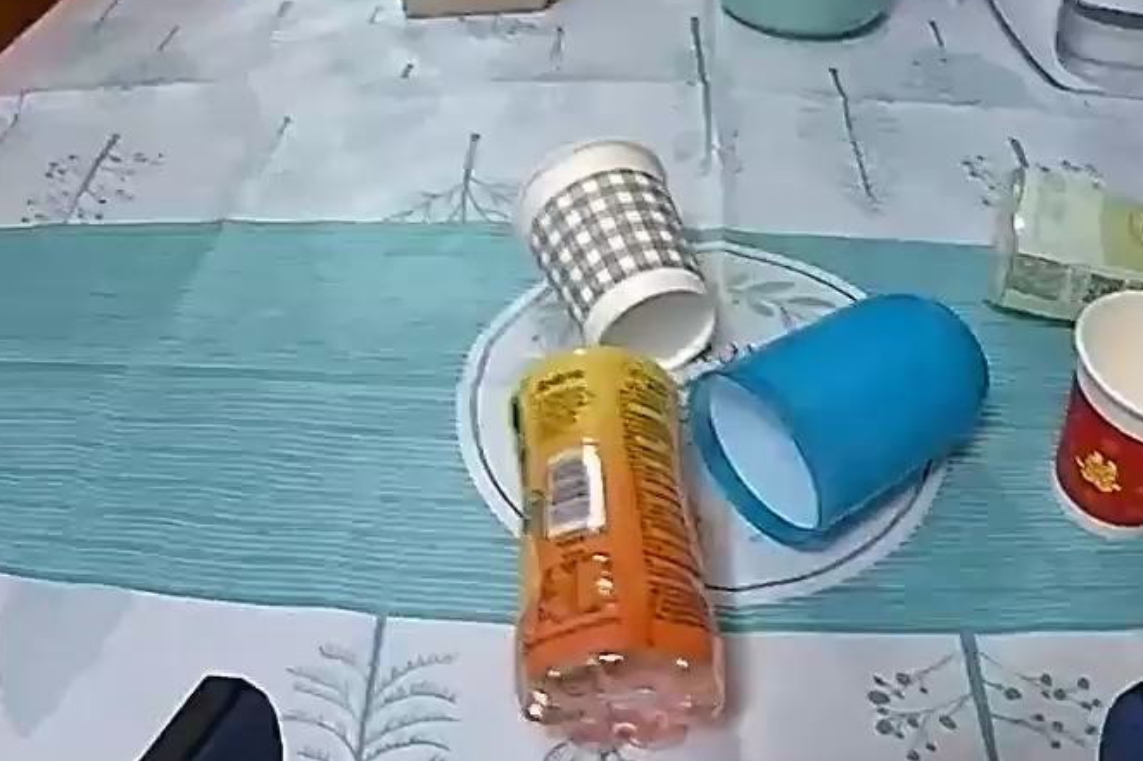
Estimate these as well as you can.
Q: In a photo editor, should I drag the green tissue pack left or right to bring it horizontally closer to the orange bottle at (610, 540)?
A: left
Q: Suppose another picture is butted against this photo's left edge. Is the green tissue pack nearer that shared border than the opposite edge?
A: no
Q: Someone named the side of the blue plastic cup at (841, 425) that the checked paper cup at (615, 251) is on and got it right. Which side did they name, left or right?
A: left
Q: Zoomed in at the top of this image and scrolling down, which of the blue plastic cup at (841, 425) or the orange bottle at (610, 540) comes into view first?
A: the blue plastic cup
